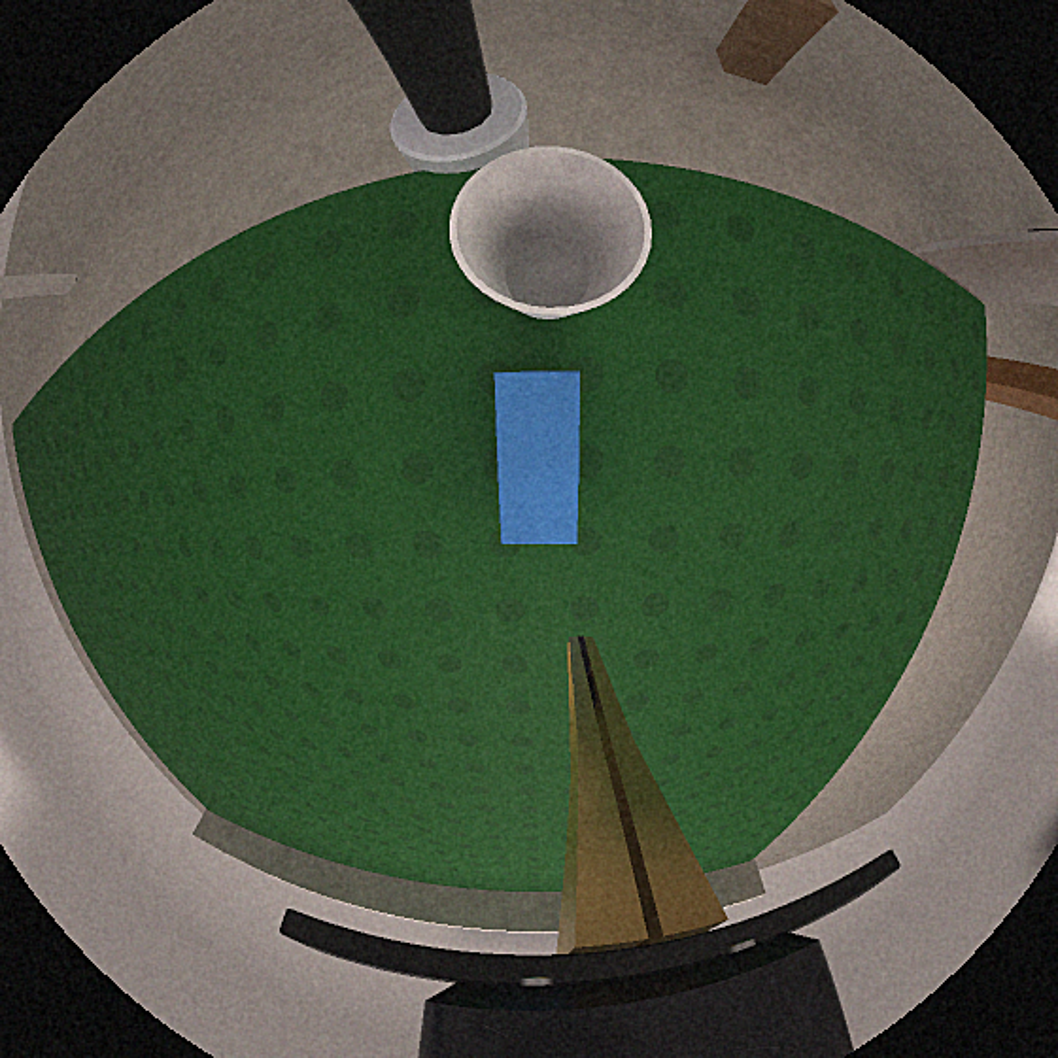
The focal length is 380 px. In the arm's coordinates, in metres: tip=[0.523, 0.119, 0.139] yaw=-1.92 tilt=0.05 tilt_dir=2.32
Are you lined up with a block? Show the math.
Block: at (537, 456)
Where the gripper would land: (562, 514)
Gap right in the image ≈ -0.017 m
Gap up in the image ≈ 0.049 m
Image right, in the arm's axes = (cos(yaw), sin(yaw)) = (cos(-1.92), sin(-1.92)) = (-0.342, -0.940)
Image up, in the arm's axes = (-sin(yaw), cos(yaw)) = (0.940, -0.342)
Move = gap right × image right + gap up × image up = -0.017 × (-0.342, -0.940) + 0.049 × (0.940, -0.342) = (0.052, -0.001) m
Target = tip + move = (0.523, 0.119) + (0.052, -0.001) = (0.575, 0.118) m
Length of the move = √(0.052² + (-0.001)²) = 0.052 m
Lined up (within 0.02 m)? 0.052 ≥ 0.02, so no
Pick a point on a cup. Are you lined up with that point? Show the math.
Cup: at (550, 231)
Where the gripper would land: (562, 514)
Gap right in the image ≈ -0.013 m
Gap up in the image ≈ 0.182 m
Image right, in the arm's axes = (cos(yaw), sin(yaw)) = (cos(-1.92), sin(-1.92)) = (-0.342, -0.940)
Image up, in the arm's axes = (-sin(yaw), cos(yaw)) = (0.940, -0.342)
Move = gap right × image right + gap up × image up = -0.013 × (-0.342, -0.940) + 0.182 × (0.940, -0.342) = (0.176, -0.050) m
Target = tip + move = (0.523, 0.119) + (0.176, -0.050) = (0.699, 0.069) m
Length of the move = √(0.176² + (-0.050)²) = 0.183 m
Lined up (within 0.02 m)? 0.183 ≥ 0.02, so no
